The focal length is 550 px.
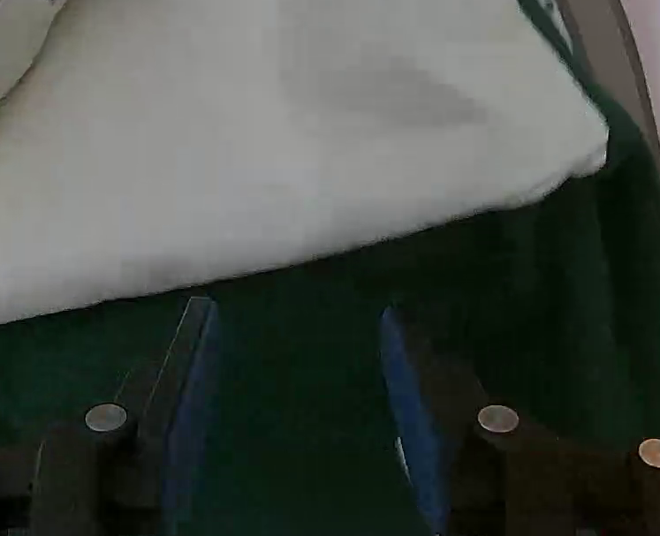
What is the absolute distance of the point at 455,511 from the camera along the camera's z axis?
67 mm

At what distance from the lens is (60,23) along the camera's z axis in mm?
155

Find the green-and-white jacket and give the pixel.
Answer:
(216, 70)

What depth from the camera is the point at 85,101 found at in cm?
15.3

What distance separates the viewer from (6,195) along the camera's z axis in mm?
153

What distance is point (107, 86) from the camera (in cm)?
15.4
